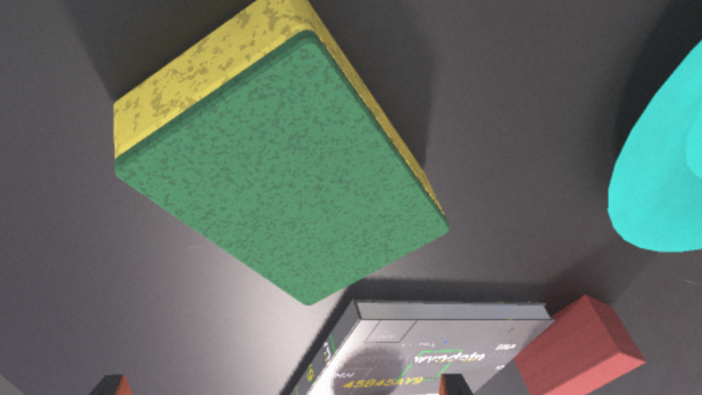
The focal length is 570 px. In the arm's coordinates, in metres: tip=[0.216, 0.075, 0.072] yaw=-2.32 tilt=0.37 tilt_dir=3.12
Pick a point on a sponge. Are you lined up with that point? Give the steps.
Sponge: at (278, 152)
Where the gripper would land: (241, 178)
Error right in the image ~ 0.013 m
Error up in the image ~ 0.008 m
Image right, in the arm's axes = (cos(yaw), sin(yaw)) = (cos(-2.32), sin(-2.32)) = (-0.681, -0.732)
Image up, in the arm's axes = (-sin(yaw), cos(yaw)) = (0.732, -0.681)
Move = error right * image right + error up * image up = 0.013 * (-0.681, -0.732) + 0.008 * (0.732, -0.681) = (-0.003, -0.015) m
New position = tip + move = (0.216, 0.075) + (-0.003, -0.015) = (0.213, 0.060) m
Distance to move = sqrt((-0.003)**2 + (-0.015)**2) = 0.015 m
Lined up (within 0.02 m)? 0.015 < 0.02, so yes
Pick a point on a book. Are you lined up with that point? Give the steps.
Book: at (395, 367)
Where the gripper would land: (241, 178)
Error right in the image ~ 0.069 m
Error up in the image ~ -0.212 m
Image right, in the arm's axes = (cos(yaw), sin(yaw)) = (cos(-2.32), sin(-2.32)) = (-0.681, -0.732)
Image up, in the arm's axes = (-sin(yaw), cos(yaw)) = (0.732, -0.681)
Move = error right * image right + error up * image up = 0.069 * (-0.681, -0.732) + (-0.212) * (0.732, -0.681) = (-0.202, 0.094) m
New position = tip + move = (0.216, 0.075) + (-0.202, 0.094) = (0.014, 0.169) m
Distance to move = sqrt((-0.202)**2 + 0.094**2) = 0.223 m
Lined up (within 0.02 m)? 0.223 >= 0.02, so no
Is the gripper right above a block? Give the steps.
Block: at (577, 352)
Where the gripper would land: (241, 178)
Error right in the image ~ 0.190 m
Error up in the image ~ -0.217 m
Image right, in the arm's axes = (cos(yaw), sin(yaw)) = (cos(-2.32), sin(-2.32)) = (-0.681, -0.732)
Image up, in the arm's axes = (-sin(yaw), cos(yaw)) = (0.732, -0.681)
Move = error right * image right + error up * image up = 0.190 * (-0.681, -0.732) + (-0.217) * (0.732, -0.681) = (-0.288, 0.009) m
New position = tip + move = (0.216, 0.075) + (-0.288, 0.009) = (-0.072, 0.084) m
Distance to move = sqrt((-0.288)**2 + 0.009**2) = 0.288 m
Lined up (within 0.02 m)? 0.288 >= 0.02, so no
